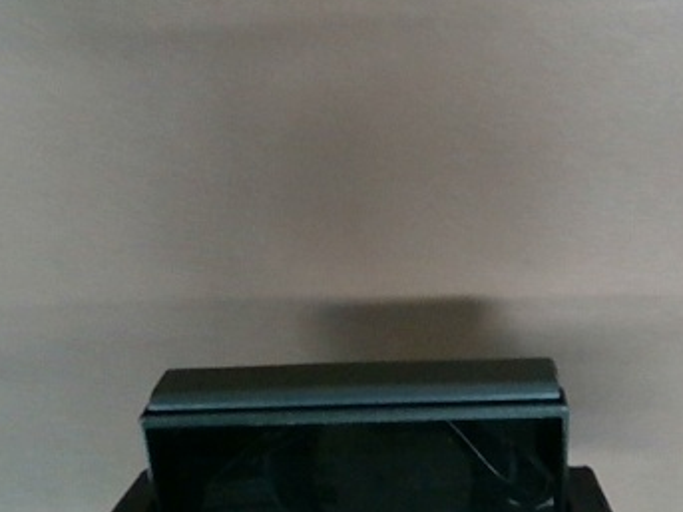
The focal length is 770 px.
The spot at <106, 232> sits 17 centimetres from the camera.
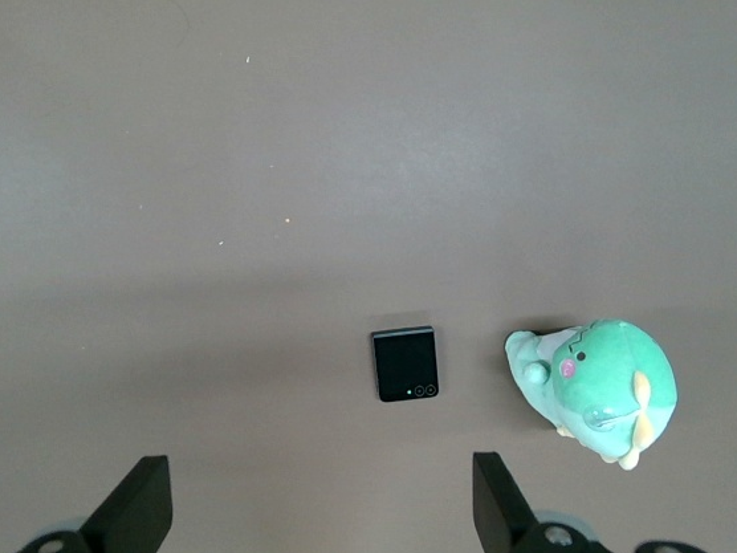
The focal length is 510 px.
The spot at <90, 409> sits 60 centimetres from the camera.
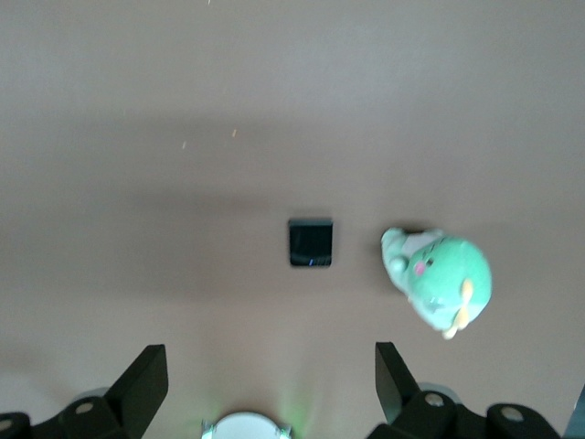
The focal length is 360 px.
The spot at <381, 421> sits 74 centimetres from the camera.
